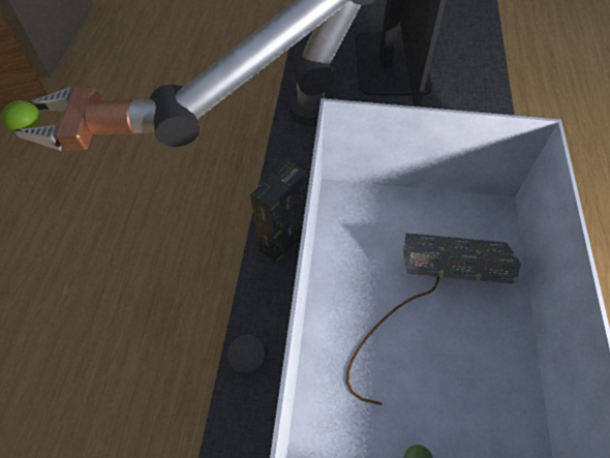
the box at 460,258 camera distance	2.8 ft.
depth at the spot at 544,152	2.9 ft.
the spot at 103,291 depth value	5.2 ft.
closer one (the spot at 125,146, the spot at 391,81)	The spot at 391,81.
